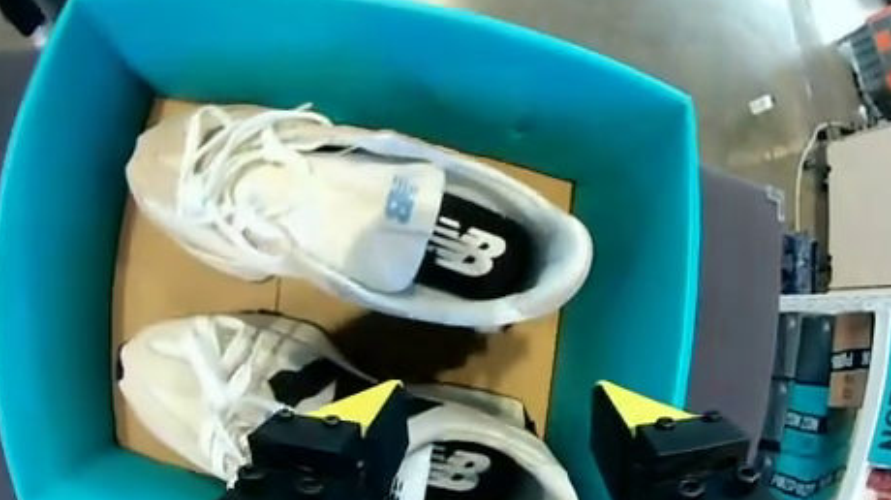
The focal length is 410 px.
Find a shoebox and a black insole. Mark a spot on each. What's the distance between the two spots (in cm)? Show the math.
Shoebox: at (471, 84), depth: about 21.1 cm
Black insole: at (481, 254), depth: about 21.1 cm
Difference in the image plane: about 9.2 cm
Depth difference = 21.1 - 21.1 = 0.0 cm
Total distance = sqrt(difference in the image plane^2 + depth difference^2) = sqrt(9.2^2 + 0.0^2) = 9.2 cm
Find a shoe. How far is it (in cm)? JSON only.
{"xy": [403, 225], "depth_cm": 17.6}
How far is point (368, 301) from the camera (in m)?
0.174
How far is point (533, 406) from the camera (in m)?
0.296
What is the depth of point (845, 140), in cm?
160.1
